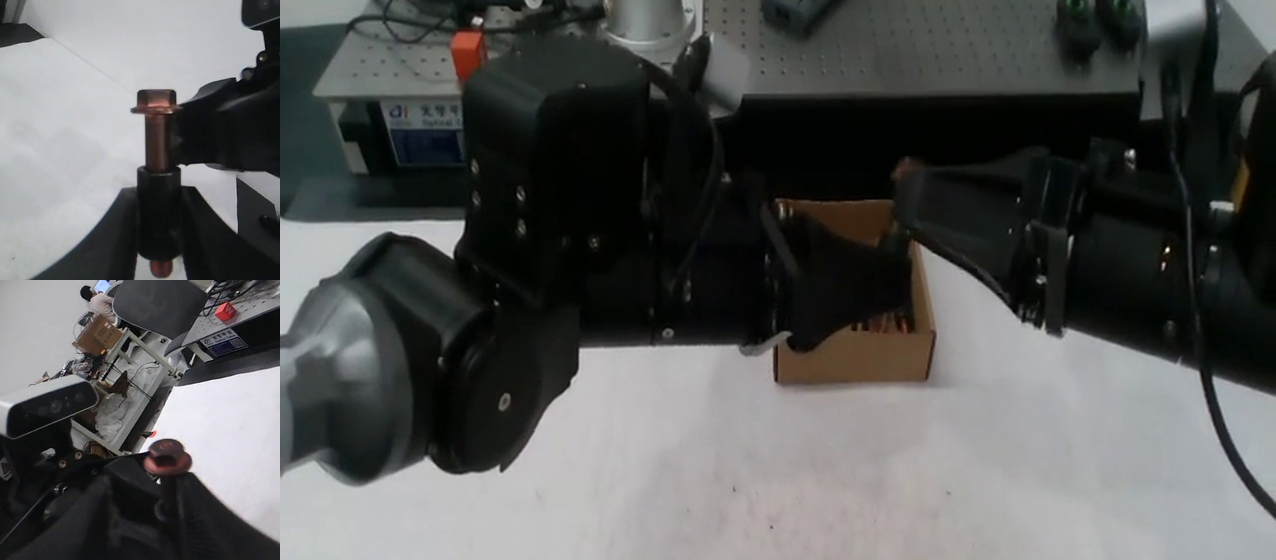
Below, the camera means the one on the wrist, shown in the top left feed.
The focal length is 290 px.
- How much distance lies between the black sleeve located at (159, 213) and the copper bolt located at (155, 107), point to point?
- 4 cm
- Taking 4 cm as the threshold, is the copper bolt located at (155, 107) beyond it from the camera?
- yes
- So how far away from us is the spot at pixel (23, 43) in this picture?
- 64 cm
